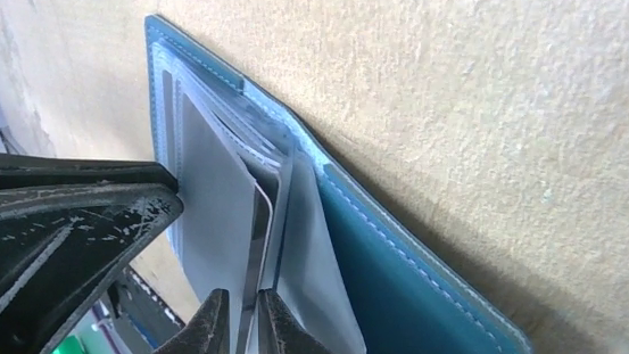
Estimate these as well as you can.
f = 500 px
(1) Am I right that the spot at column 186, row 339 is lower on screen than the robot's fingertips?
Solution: yes
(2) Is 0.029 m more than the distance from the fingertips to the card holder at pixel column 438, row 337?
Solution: no
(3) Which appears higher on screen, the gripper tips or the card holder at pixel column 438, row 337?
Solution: the gripper tips
